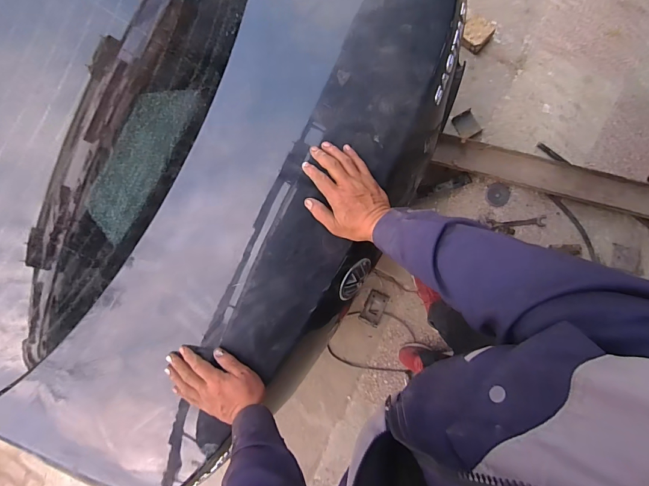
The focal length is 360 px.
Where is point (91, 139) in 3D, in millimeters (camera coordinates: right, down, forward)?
(-895, -400, 1445)

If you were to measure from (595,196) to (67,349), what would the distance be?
65.82 inches

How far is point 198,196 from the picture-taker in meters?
0.66

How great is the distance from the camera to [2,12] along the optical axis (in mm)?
1564

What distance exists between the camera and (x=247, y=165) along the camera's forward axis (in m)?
0.66

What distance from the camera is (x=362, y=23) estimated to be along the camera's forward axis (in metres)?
0.63

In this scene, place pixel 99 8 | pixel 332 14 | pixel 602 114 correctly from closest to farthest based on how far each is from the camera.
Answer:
pixel 332 14 < pixel 602 114 < pixel 99 8

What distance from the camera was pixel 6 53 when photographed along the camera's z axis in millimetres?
1615

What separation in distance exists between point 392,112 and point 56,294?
1.49m

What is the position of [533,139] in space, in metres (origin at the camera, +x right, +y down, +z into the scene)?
(0.819, -0.404, 1.363)

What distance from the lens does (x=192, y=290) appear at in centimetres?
68.5

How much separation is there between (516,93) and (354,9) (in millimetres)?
1018

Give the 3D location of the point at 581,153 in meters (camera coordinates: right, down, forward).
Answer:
(0.995, -0.348, 1.337)

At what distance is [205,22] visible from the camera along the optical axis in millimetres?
633

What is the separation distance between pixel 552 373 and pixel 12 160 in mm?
2263

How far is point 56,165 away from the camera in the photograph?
1755 millimetres

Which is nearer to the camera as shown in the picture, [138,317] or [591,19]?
[138,317]

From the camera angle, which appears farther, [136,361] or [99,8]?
[99,8]

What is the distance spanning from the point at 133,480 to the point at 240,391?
13.67 inches

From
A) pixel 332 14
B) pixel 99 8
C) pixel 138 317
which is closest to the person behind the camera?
pixel 332 14

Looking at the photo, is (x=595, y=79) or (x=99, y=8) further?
(x=99, y=8)

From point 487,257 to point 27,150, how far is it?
2089 millimetres

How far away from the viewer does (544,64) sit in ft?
4.44
